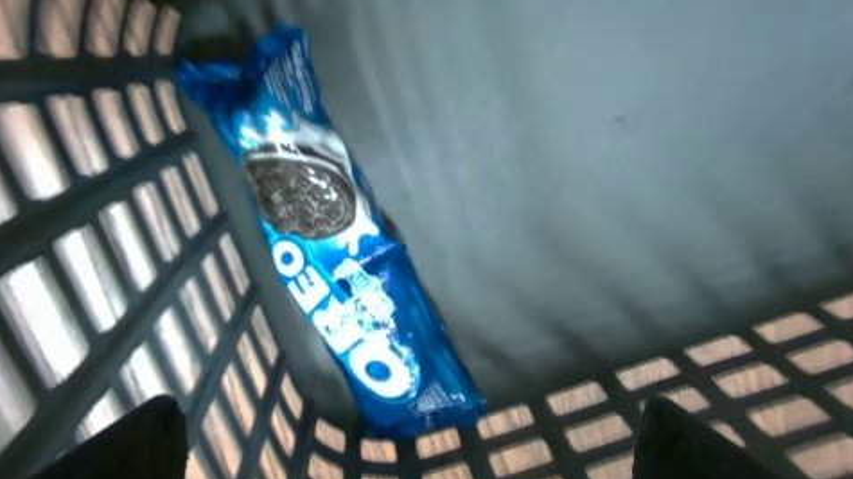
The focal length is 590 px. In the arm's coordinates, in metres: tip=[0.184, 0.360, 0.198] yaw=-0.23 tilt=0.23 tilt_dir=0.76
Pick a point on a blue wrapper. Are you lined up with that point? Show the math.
Blue wrapper: at (342, 261)
Going straight down, the gripper lands at: (356, 215)
Gap right in the image ≈ -0.006 m
Gap up in the image ≈ -0.019 m
Image right, in the arm's axes = (cos(yaw), sin(yaw)) = (cos(-0.23), sin(-0.23)) = (0.974, -0.228)
Image up, in the arm's axes = (-sin(yaw), cos(yaw)) = (0.228, 0.974)
Move = gap right · image right + gap up · image up = -0.006 · (0.974, -0.228) + (-0.019) · (0.228, 0.974) = (-0.010, -0.017) m
Target = tip + move = (0.184, 0.360) + (-0.010, -0.017) = (0.174, 0.343) m
Length of the move = √((-0.010)² + (-0.017)²) = 0.01972 m
Lined up (within 0.02 m)? 0.01972 < 0.02, so yes
